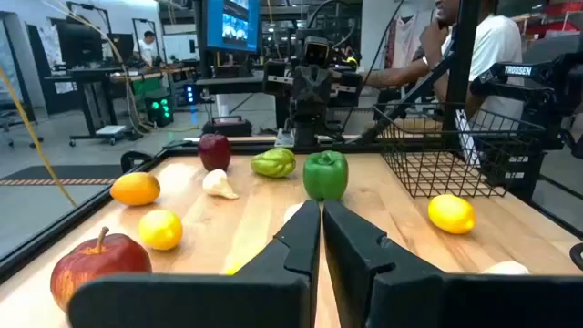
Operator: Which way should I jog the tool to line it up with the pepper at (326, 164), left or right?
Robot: Right.
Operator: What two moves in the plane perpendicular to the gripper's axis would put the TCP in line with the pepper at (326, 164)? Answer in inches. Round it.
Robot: Right: 2 inches, then down: 4 inches.
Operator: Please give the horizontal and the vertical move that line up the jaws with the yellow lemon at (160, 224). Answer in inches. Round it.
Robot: Left: 7 inches, then down: 6 inches.
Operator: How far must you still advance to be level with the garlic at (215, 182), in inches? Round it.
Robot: ~15 inches.
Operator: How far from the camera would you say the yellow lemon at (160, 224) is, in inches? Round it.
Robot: ~15 inches.
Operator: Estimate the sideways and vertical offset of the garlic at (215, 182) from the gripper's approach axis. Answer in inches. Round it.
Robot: Left: 6 inches, then down: 6 inches.
